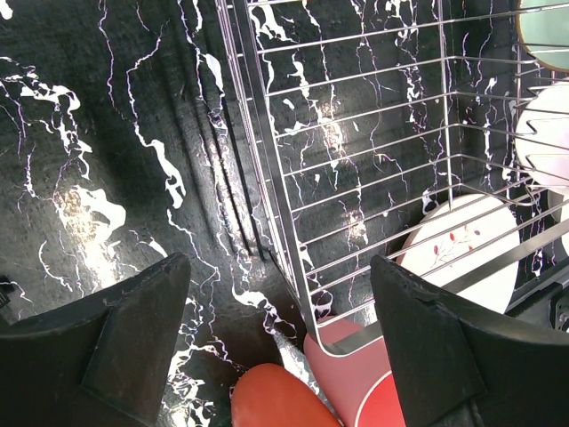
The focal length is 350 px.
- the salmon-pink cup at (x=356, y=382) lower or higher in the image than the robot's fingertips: lower
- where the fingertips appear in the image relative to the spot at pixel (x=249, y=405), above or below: above
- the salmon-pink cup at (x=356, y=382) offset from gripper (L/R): 5.5 centimeters to the right
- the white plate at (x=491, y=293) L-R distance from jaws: 26.2 centimeters to the right
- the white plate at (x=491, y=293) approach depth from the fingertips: 12.9 centimeters
